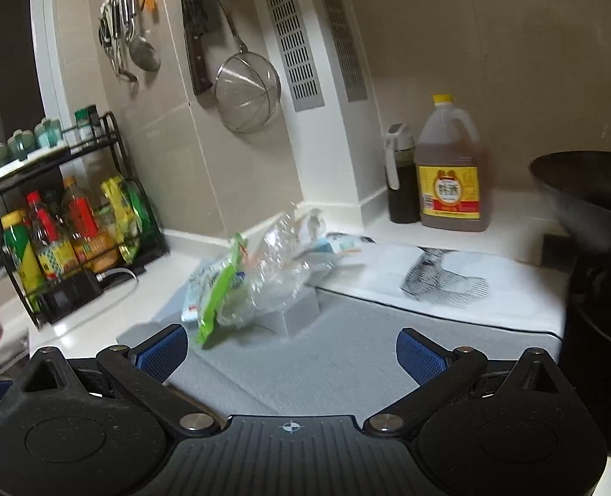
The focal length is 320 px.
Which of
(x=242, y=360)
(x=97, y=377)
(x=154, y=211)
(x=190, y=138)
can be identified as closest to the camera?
(x=97, y=377)

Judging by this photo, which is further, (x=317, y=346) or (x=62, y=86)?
(x=62, y=86)

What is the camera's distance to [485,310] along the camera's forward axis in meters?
0.331

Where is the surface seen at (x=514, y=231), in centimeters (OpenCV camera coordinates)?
(39.9, -3.3, 52.3)

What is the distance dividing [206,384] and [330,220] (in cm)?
49.1

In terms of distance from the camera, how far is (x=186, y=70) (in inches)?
19.43

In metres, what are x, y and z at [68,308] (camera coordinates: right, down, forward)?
(-0.561, 0.143, 0.604)

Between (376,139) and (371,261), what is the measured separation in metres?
0.324

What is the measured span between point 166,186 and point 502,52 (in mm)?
792

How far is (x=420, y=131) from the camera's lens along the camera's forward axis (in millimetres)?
652

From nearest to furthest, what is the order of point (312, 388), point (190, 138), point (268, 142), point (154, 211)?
point (312, 388) → point (190, 138) → point (268, 142) → point (154, 211)

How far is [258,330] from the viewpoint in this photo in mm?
412

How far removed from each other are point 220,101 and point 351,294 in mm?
414

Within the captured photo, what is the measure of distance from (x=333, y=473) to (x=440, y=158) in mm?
588

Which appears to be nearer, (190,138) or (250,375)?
(250,375)

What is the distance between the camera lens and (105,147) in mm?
798

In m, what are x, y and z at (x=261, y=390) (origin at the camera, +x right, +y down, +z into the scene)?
(-0.043, 0.144, 0.301)

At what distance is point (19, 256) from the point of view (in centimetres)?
52.4

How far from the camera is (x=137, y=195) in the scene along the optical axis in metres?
0.743

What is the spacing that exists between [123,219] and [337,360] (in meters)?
0.645

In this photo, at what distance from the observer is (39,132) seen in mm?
556

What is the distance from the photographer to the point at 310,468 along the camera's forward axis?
44 millimetres

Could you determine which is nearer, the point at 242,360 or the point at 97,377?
the point at 97,377
